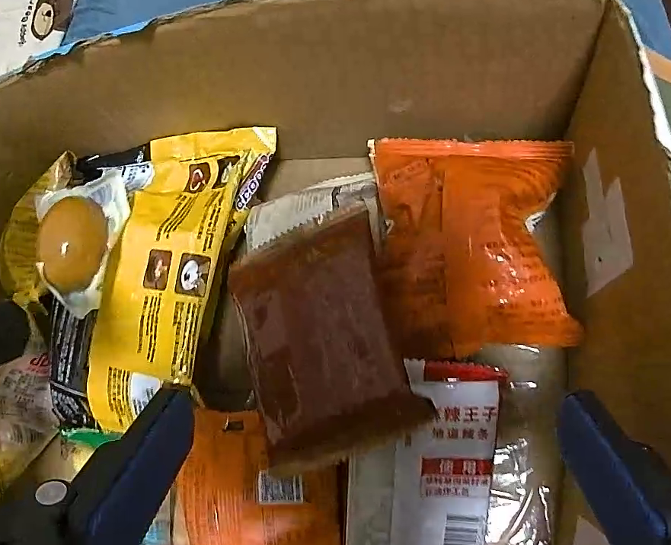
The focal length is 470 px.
- How far does the yellow-and-black bag at column 172, row 271 lie from the point of view of this shot?
Options: 36.8 cm | 19.4 cm | 10.2 cm | 5.4 cm
- 19.4 cm
- Based on this photo, what's the distance between the dark red-brown packet at column 321, row 339 and the cardboard box at column 629, row 172?
Options: 25.5 cm | 55.4 cm | 11.7 cm | 5.4 cm
- 11.7 cm
- Tell me how far it is between the round brown bun at column 73, row 240 and the orange bags at column 477, row 248.
Options: 10.6 cm | 17.4 cm
- 17.4 cm
